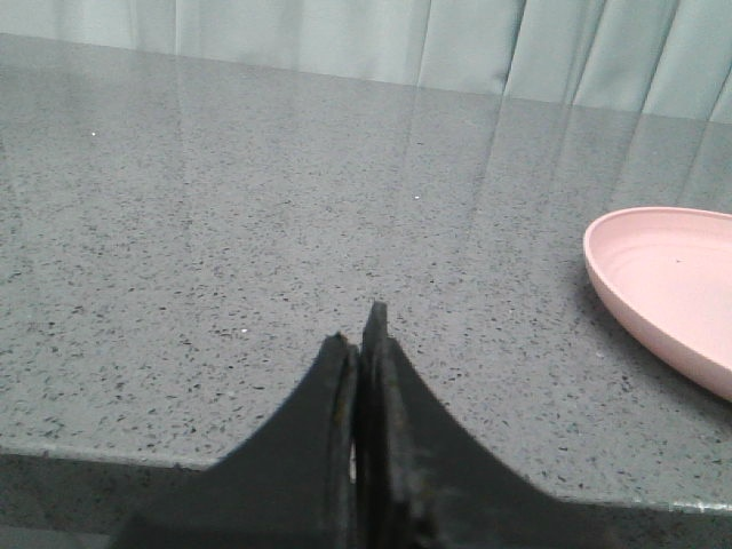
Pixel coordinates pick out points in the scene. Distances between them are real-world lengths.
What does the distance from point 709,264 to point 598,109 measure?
0.453 metres

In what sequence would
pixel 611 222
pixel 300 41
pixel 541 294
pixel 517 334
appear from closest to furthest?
pixel 517 334 → pixel 541 294 → pixel 611 222 → pixel 300 41

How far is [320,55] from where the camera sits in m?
0.730

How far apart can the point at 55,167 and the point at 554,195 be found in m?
0.354

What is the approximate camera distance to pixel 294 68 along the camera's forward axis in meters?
0.737

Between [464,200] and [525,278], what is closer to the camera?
[525,278]

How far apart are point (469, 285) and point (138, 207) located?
0.197 m

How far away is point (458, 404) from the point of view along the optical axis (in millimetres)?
215

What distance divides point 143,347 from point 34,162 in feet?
0.724

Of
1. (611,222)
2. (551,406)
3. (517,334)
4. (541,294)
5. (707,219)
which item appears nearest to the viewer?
(551,406)

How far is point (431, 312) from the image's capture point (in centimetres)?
26.8

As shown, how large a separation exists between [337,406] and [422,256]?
0.762 feet

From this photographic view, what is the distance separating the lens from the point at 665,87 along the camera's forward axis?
74.9 cm

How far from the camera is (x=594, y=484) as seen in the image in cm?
18.8

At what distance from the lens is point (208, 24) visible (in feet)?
2.339

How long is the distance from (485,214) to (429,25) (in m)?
0.415

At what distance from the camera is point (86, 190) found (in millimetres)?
345

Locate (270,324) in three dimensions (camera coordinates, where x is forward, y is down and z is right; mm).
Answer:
(247, 33, -42)

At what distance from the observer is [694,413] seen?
0.740ft

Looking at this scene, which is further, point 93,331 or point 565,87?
point 565,87

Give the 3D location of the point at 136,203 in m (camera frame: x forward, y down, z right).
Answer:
(0.339, -0.028, -0.138)

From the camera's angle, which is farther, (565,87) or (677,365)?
(565,87)

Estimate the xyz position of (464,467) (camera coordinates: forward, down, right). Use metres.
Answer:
(0.070, 0.027, 0.012)
